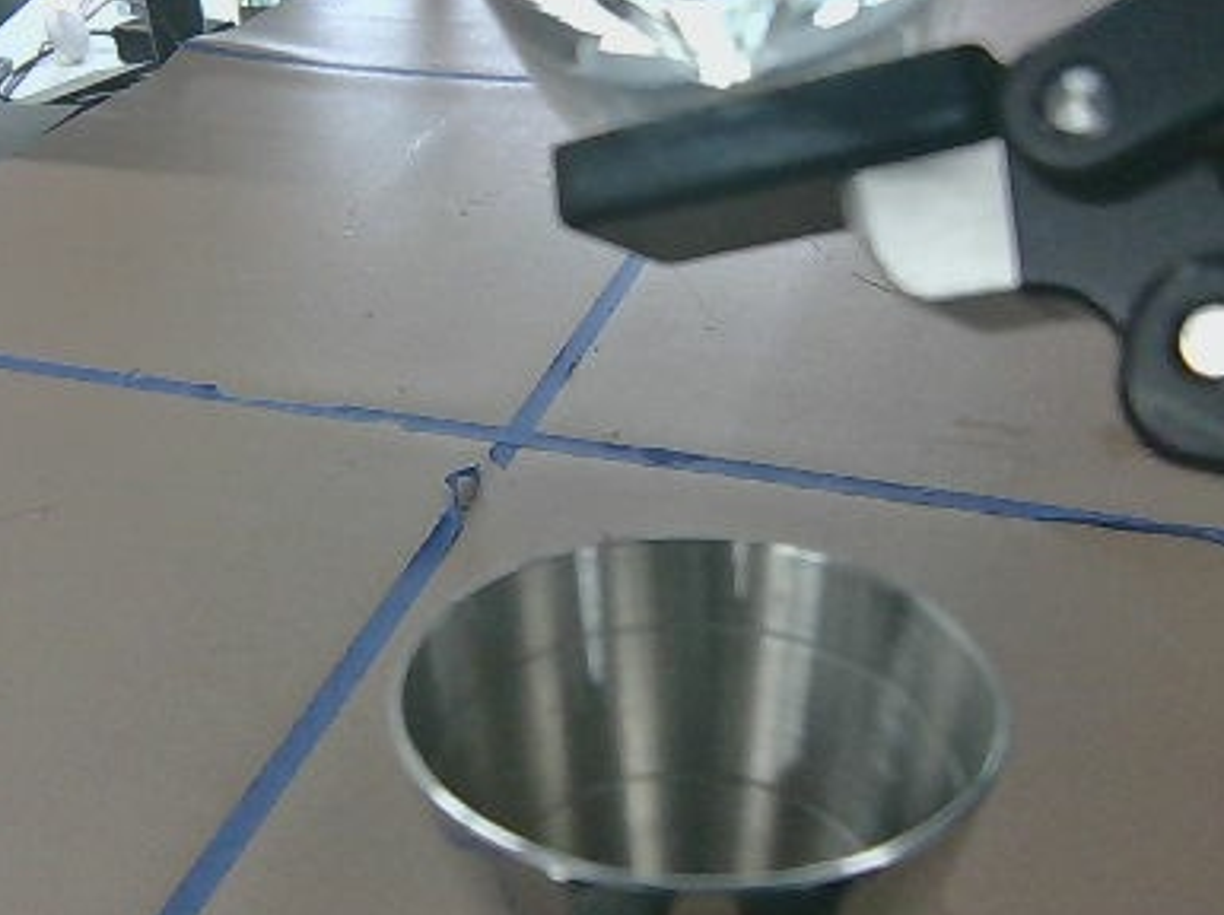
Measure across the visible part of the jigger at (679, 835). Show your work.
Physical size ≈ 5.3 cm
Edges: (449, 835), (952, 835)
Size in pixels = 952 − 449 = 503 px
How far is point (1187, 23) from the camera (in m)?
0.101
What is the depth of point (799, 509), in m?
0.515
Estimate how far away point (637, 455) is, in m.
0.553
